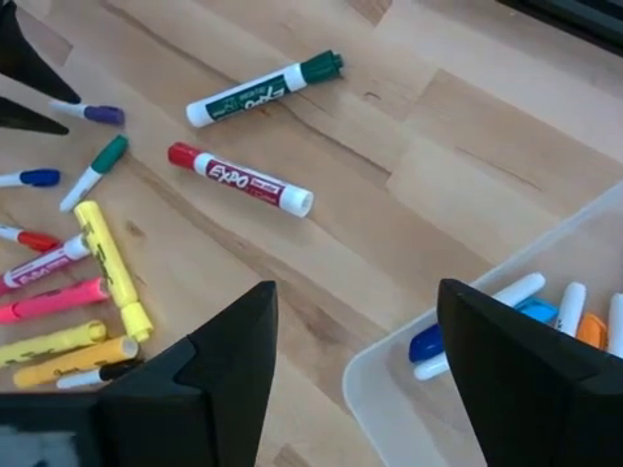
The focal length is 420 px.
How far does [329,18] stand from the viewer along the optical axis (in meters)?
0.300

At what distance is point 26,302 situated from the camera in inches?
14.21

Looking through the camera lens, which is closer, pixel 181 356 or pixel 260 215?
pixel 181 356

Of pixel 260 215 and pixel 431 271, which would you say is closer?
pixel 431 271

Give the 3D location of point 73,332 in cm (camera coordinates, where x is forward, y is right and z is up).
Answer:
(34.0, -18.9, -7.9)

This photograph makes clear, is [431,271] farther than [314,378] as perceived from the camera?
No

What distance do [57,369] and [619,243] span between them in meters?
0.403

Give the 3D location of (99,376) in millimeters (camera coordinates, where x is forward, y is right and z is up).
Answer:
(331, -164, -111)

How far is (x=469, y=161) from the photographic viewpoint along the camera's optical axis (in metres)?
0.258

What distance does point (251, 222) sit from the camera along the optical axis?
0.308 metres

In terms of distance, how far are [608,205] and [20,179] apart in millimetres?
462

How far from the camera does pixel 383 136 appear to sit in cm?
27.9

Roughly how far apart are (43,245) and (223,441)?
0.370 metres

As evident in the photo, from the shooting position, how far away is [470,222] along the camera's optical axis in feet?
0.838

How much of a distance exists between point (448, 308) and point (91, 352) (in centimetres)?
31.8

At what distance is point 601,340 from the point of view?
219 mm

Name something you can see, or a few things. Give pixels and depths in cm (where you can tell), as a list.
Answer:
- green Expo marker (265, 88): 29.6 cm
- clear bin (523, 278)

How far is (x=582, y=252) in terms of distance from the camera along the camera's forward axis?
0.762ft
